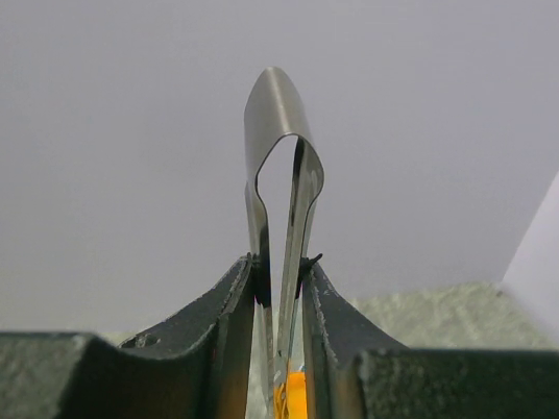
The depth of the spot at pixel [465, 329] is 710 mm.
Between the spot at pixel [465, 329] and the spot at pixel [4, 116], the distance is 744 mm.
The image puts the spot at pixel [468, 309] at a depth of 761 mm.
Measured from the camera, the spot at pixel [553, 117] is 668 mm away.
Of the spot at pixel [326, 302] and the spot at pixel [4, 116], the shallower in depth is the spot at pixel [326, 302].
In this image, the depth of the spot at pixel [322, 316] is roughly 91 mm.
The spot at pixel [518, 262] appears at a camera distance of 832 mm.
